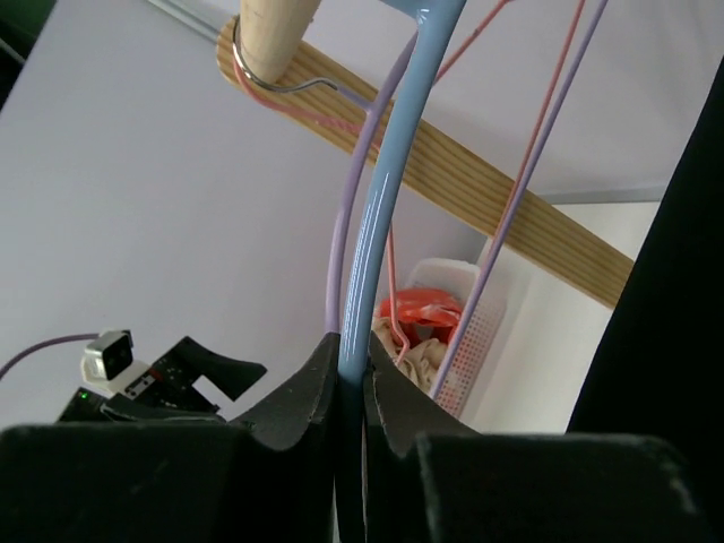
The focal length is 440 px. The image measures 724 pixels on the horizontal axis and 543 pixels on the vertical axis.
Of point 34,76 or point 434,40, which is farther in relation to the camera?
point 34,76

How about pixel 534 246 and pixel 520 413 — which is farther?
pixel 520 413

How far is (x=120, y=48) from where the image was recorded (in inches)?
30.91

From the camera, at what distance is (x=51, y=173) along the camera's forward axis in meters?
0.781

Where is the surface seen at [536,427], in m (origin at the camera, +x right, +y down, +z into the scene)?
(0.262, 0.227, 0.660)

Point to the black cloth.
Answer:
(680, 294)

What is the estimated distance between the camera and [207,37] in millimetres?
824

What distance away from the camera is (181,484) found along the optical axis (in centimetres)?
3.0

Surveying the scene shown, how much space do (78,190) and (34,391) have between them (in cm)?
38.7

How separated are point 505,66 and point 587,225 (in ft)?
1.068

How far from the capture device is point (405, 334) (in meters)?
0.834

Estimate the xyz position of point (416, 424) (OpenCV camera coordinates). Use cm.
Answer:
(0.9, 2.5, 7.3)

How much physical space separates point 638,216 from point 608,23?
33.3 centimetres

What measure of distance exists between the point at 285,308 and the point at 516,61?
2.078 feet

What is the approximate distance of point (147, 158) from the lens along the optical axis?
82.4 centimetres

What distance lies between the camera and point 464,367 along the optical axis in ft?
2.604

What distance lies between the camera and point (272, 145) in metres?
0.889
